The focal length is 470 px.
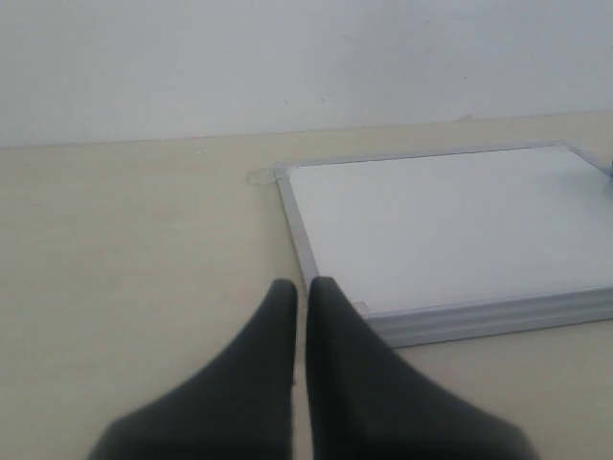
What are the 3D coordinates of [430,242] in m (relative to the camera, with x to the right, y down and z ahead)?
(0.122, 0.033, 0.456)

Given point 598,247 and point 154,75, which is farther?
point 154,75

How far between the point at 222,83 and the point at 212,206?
0.20 metres

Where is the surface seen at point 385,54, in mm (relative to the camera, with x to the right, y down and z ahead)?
(110, -211, 647)

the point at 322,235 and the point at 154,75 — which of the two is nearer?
the point at 322,235

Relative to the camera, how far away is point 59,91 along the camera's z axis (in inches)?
23.78

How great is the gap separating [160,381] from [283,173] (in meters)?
0.31

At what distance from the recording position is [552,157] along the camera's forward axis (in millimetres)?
615

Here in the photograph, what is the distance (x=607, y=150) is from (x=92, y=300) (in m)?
0.65

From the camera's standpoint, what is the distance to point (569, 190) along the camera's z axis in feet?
1.78

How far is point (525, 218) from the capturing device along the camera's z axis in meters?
0.49

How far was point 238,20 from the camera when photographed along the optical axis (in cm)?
59.2

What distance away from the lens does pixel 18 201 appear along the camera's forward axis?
526 millimetres

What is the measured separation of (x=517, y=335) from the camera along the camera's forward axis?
0.36 metres

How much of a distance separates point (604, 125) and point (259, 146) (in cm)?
51.7

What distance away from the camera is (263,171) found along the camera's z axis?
58.9 centimetres

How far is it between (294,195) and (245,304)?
6.91 inches

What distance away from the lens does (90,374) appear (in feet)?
1.09

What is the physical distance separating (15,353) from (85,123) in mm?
369

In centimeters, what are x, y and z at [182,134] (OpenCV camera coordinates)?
(-17.3, -10.5, 66.7)
